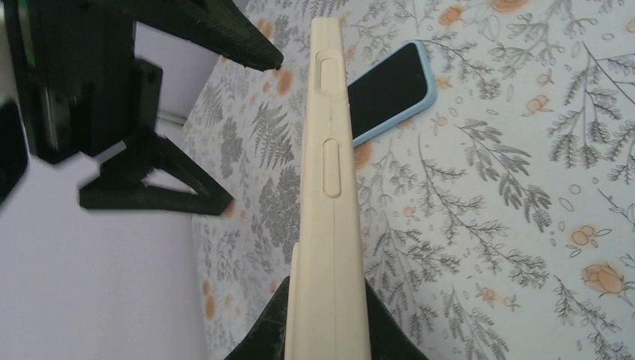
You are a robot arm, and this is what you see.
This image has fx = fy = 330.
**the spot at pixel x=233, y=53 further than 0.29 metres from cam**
No

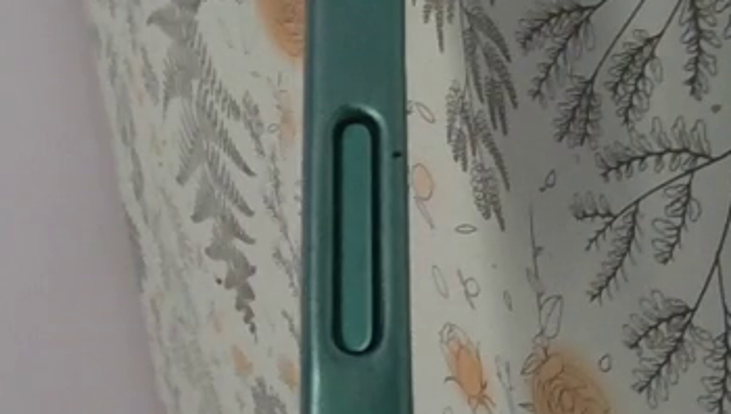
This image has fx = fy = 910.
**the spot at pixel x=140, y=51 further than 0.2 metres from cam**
Yes

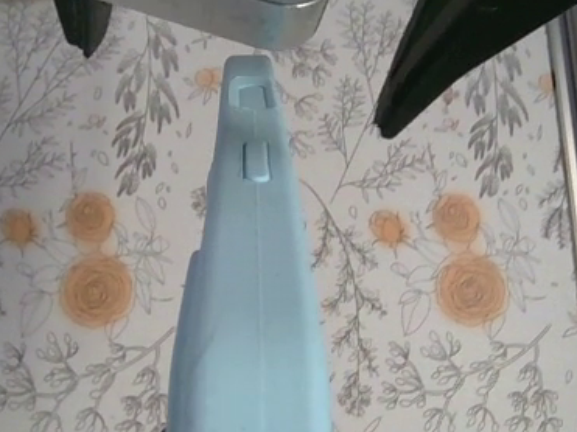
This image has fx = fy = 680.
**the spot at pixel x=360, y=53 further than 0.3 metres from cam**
Yes

